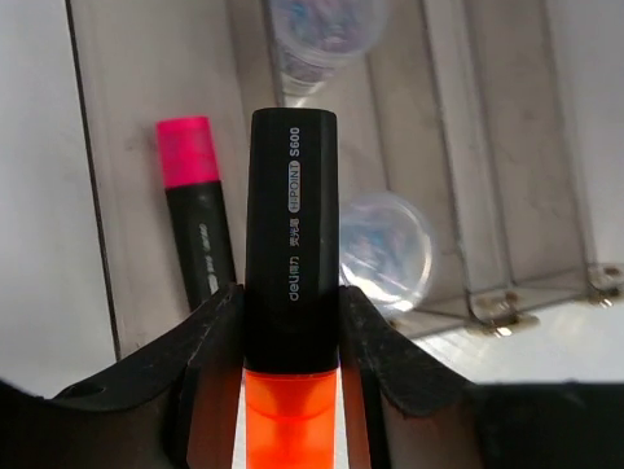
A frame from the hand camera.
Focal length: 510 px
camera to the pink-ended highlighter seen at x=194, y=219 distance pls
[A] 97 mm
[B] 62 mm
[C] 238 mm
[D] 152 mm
[C]
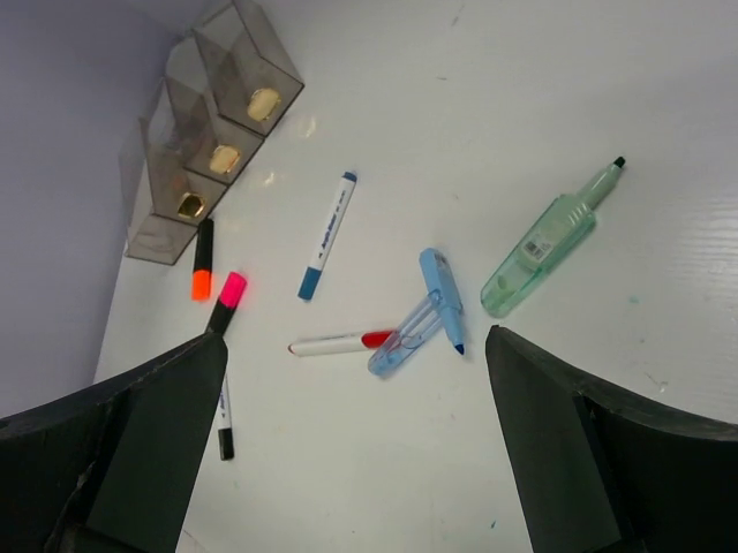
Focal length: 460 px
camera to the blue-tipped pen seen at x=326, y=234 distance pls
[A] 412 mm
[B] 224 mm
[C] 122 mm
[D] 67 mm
[A]
